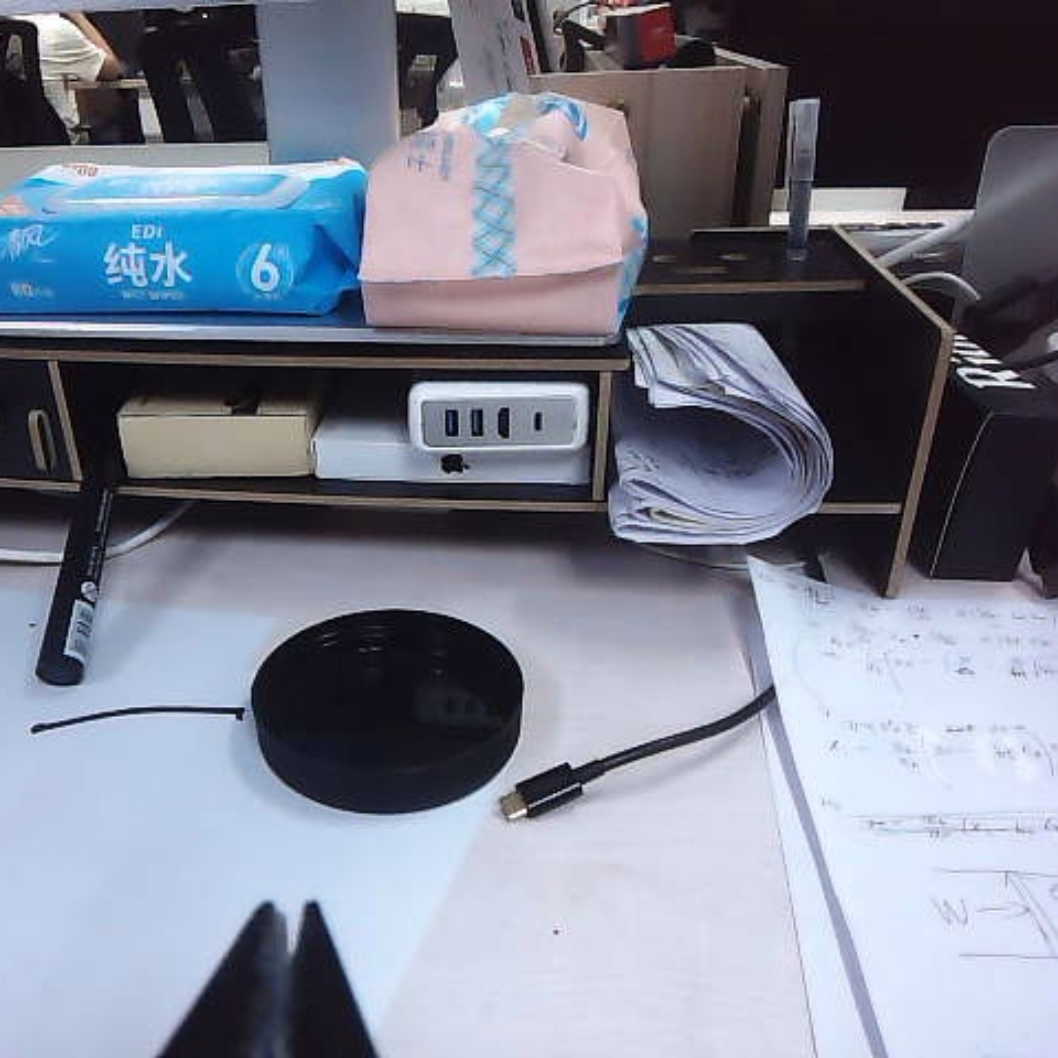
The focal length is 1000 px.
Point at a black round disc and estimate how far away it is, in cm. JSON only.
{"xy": [389, 710], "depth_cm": 37.2}
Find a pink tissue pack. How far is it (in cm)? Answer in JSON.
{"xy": [505, 219], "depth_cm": 40.2}
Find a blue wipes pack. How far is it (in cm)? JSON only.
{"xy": [80, 236], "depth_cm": 43.4}
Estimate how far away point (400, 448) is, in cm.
46.1
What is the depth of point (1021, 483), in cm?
42.8
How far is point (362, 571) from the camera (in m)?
0.48
